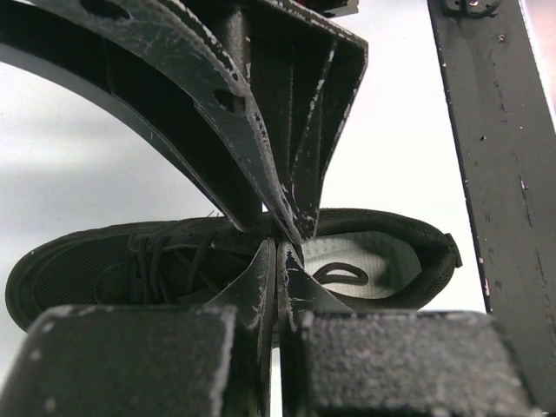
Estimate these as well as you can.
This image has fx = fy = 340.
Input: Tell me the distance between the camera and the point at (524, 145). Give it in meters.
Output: 0.356 m
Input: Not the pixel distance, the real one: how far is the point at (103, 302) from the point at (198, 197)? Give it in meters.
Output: 0.119 m
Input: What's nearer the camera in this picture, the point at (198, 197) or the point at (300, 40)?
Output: the point at (300, 40)
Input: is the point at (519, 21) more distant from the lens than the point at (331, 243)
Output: yes
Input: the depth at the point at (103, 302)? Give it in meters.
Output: 0.191 m
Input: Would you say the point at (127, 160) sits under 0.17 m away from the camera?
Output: no
